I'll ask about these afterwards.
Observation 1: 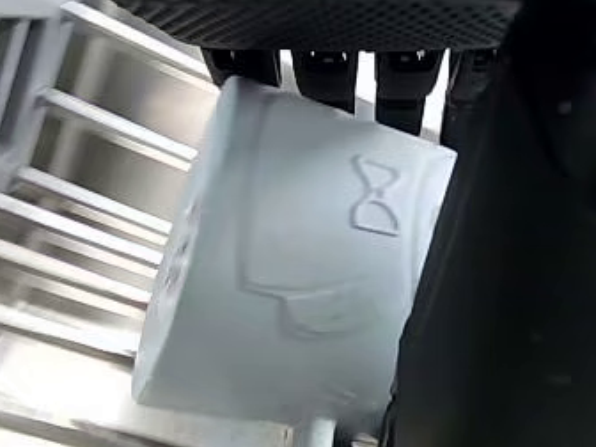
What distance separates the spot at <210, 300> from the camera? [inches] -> 3.6 in
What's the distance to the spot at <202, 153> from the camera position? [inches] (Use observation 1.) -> 4.1 in
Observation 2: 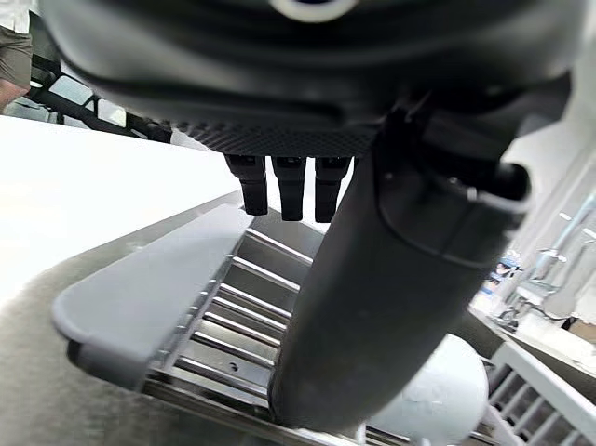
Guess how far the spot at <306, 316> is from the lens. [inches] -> 3.0 in
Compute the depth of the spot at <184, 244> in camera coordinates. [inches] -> 5.2 in
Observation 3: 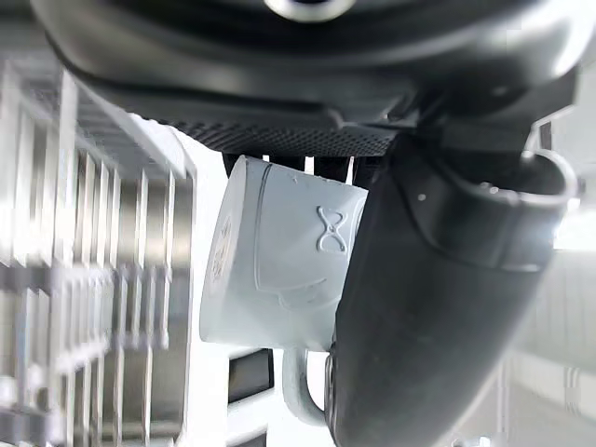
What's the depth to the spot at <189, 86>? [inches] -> 1.8 in
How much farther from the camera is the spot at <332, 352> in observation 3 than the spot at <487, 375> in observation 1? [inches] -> 1.1 in
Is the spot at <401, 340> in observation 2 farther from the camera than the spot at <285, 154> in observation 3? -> no
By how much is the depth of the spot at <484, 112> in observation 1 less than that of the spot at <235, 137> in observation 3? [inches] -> 0.9 in
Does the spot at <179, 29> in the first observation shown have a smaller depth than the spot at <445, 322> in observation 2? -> no
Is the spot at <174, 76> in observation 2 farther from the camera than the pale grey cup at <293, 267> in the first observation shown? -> no
